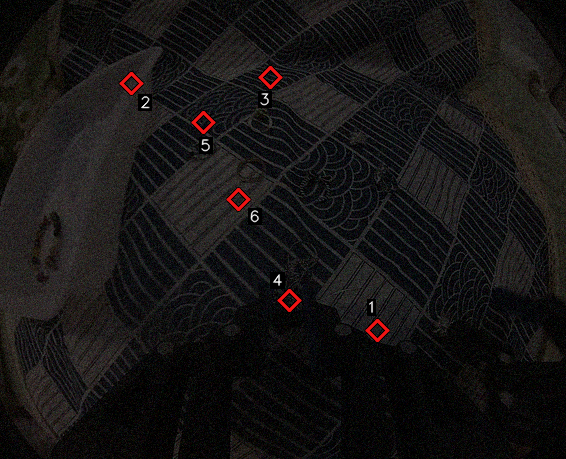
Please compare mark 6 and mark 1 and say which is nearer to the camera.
Mark 1
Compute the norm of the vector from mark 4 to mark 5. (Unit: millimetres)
177 millimeters
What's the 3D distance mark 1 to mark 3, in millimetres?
279 millimeters
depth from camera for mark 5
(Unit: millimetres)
181 millimeters
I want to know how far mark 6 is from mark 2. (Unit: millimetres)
141 millimeters
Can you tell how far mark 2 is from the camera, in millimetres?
112 millimeters
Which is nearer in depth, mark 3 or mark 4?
Mark 4
